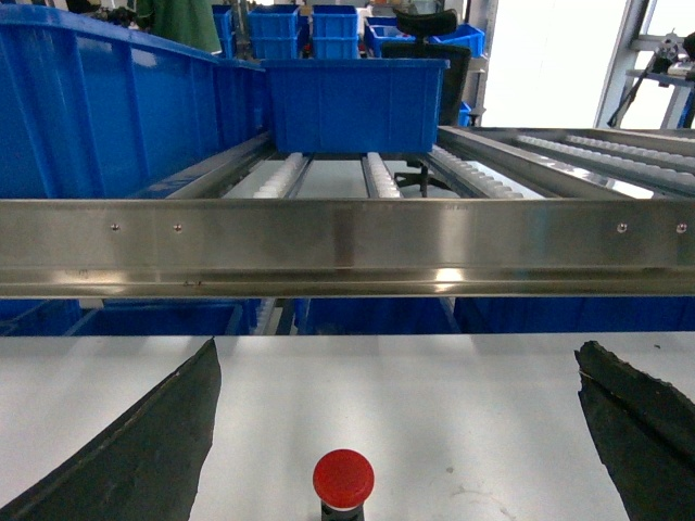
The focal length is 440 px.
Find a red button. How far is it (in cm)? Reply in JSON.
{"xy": [344, 478], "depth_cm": 26.9}
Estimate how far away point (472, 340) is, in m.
0.488
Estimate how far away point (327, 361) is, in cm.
45.7
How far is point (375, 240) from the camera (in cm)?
39.1
